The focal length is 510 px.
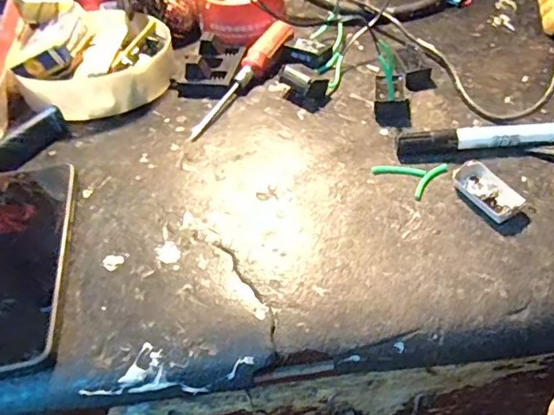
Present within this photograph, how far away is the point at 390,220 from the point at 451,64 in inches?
7.43

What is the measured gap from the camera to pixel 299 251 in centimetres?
33.4

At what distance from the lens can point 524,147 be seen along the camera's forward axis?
37.7 cm

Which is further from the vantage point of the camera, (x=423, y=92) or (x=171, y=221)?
(x=423, y=92)

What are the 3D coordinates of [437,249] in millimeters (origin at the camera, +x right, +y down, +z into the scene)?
(105, 28, 329)

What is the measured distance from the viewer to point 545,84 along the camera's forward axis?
17.06 inches

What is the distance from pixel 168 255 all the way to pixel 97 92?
6.76 inches

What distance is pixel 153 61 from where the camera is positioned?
1.483 ft

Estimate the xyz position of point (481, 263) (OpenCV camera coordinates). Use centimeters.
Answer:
(13.0, 3.6, 31.7)

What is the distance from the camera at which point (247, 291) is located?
1.040 feet

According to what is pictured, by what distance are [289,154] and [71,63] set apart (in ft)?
0.653

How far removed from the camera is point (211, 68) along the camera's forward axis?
1.554ft

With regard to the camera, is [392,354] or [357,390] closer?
[392,354]

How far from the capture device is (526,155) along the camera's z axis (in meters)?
0.376

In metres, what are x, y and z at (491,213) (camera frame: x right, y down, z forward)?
(0.145, 0.004, 0.338)

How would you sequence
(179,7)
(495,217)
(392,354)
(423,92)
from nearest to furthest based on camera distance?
(392,354) → (495,217) → (423,92) → (179,7)

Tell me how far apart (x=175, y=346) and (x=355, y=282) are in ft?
0.376

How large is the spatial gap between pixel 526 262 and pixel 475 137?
106 mm

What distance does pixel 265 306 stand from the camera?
308mm

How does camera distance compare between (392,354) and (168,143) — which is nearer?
(392,354)

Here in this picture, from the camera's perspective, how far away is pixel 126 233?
0.358m

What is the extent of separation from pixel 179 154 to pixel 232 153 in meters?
0.042

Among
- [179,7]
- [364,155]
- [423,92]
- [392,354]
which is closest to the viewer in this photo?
[392,354]
